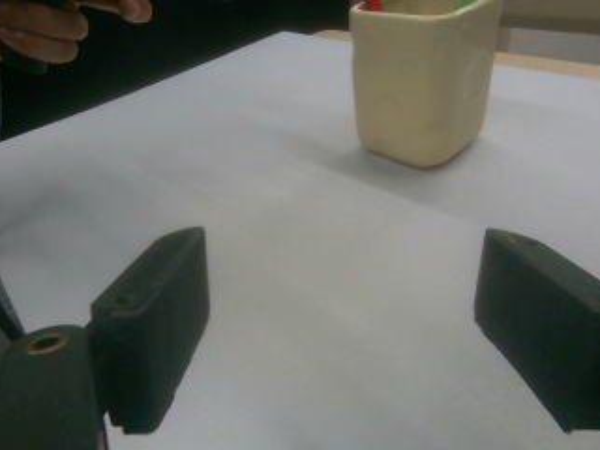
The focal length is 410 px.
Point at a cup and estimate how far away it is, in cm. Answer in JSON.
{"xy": [422, 42], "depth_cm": 25.4}
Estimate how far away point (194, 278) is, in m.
0.092
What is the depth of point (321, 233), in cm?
27.5
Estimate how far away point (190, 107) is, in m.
0.470
